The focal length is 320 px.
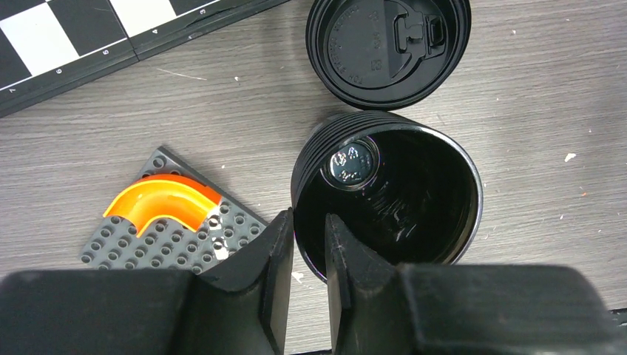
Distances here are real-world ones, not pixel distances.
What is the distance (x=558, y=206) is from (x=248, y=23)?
0.333m

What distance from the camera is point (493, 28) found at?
0.253 metres

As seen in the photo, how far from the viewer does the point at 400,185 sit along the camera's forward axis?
21.1 cm

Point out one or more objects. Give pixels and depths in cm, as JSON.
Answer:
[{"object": "orange arch", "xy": [159, 208], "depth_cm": 25.0}]

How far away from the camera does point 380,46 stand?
19.3 centimetres

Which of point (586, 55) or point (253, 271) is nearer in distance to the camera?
point (253, 271)

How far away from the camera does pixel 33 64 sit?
21.4 cm

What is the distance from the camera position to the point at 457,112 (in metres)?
0.273

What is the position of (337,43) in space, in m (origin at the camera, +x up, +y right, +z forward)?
(0.084, 0.015, 0.197)

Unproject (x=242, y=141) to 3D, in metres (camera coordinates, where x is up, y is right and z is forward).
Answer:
(0.031, -0.059, 0.265)

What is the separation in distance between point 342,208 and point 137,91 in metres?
0.181

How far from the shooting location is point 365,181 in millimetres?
237

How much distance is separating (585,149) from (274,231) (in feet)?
1.074

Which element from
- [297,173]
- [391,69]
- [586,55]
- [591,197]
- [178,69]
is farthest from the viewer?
[591,197]

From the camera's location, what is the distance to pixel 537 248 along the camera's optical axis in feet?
1.071

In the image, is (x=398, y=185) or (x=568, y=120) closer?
(x=398, y=185)

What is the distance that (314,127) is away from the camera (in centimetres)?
26.6

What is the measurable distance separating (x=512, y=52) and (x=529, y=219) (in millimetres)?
162
